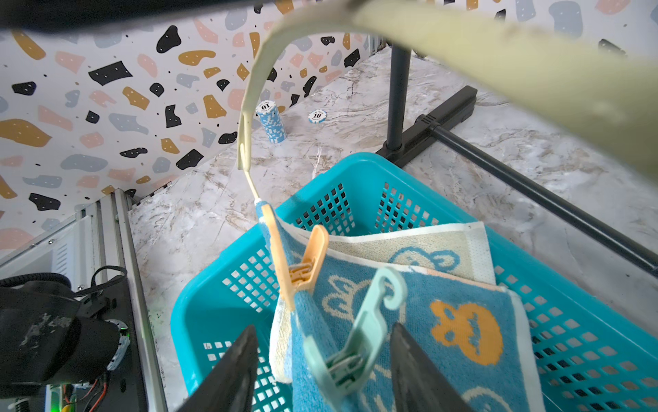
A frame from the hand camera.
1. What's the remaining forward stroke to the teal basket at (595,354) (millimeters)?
45 mm from the fingertips.
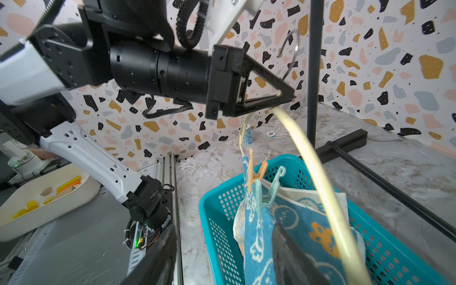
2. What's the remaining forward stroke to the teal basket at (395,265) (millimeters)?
70 mm from the fingertips.
